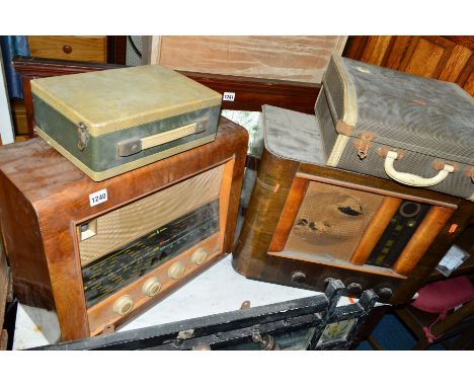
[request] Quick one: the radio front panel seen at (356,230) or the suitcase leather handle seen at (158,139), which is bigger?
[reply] the radio front panel
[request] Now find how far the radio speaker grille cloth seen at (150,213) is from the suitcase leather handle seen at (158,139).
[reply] approximately 18.3 cm
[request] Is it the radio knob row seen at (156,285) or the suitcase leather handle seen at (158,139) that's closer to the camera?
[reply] the suitcase leather handle
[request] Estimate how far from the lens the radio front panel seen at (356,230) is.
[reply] approximately 125.4 cm
